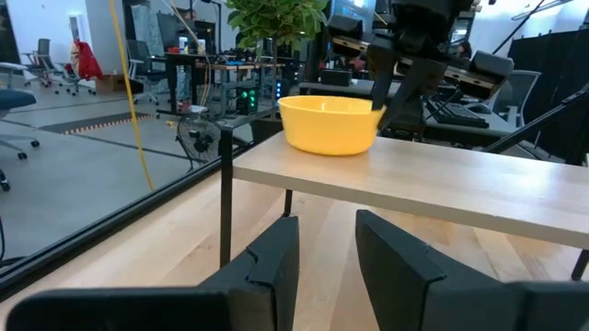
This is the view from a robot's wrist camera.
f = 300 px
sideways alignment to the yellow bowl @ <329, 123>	right 2.1 cm
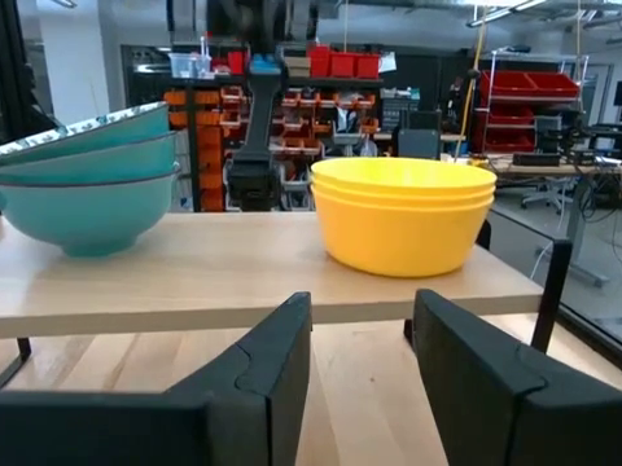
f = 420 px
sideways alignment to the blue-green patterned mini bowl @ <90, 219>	left 15.5 cm
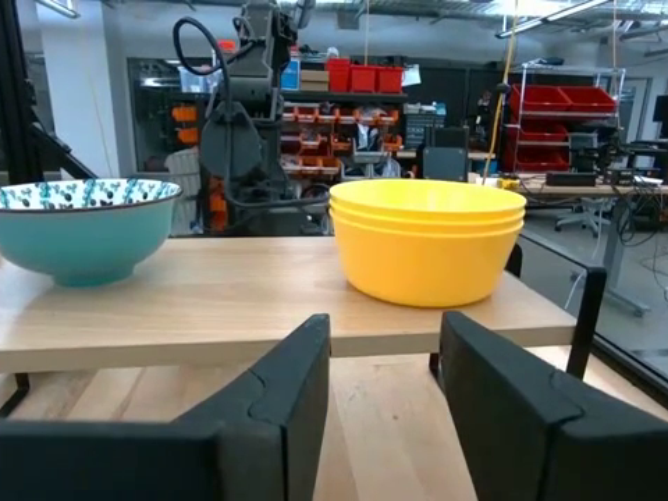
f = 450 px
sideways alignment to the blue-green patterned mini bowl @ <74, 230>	left 16.2 cm
